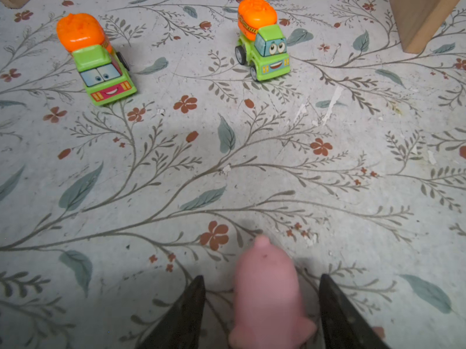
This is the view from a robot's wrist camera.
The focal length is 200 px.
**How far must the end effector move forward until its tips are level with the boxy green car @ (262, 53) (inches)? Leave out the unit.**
4.0

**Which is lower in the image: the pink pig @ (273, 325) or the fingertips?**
the pink pig @ (273, 325)

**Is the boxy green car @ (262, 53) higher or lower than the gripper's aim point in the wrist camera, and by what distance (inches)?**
up by 3.8

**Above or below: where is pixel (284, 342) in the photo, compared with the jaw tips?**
below

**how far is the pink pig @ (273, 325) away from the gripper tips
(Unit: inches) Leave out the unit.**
0.8

